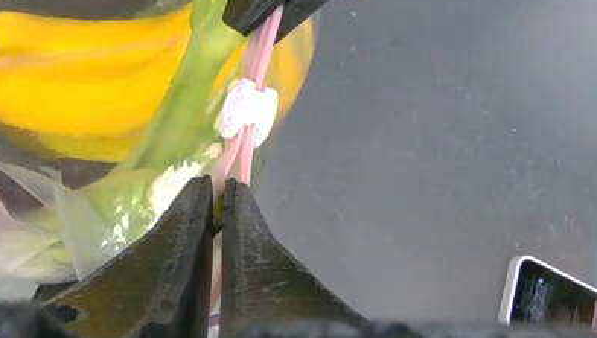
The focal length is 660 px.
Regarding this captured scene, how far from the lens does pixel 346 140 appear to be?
0.570 meters

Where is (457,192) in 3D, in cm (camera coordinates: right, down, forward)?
(14.4, 2.0, 61.8)

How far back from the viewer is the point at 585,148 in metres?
0.703

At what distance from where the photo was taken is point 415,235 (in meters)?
0.590

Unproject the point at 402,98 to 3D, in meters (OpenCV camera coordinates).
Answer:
(0.093, -0.065, 0.604)

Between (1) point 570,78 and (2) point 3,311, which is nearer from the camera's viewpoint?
(2) point 3,311

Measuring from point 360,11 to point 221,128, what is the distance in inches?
18.17

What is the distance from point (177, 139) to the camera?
0.589 feet

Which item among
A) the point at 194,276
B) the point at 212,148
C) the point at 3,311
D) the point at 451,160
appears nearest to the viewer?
the point at 3,311

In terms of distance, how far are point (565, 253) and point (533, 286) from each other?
6.4 centimetres

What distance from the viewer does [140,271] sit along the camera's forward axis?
9.2cm

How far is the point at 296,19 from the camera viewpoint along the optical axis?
0.174 m

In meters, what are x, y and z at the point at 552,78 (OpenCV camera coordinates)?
(0.261, -0.095, 0.697)

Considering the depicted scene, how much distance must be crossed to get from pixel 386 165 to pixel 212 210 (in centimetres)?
46.7

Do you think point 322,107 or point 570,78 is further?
point 570,78

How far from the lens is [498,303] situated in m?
0.620

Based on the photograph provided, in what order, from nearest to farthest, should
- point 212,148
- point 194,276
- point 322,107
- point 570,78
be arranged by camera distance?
point 194,276 → point 212,148 → point 322,107 → point 570,78

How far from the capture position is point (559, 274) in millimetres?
648

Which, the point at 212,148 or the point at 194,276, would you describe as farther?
the point at 212,148

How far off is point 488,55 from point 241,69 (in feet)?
1.748

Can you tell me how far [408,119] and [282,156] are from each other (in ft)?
0.440

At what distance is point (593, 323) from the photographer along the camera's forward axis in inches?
25.83
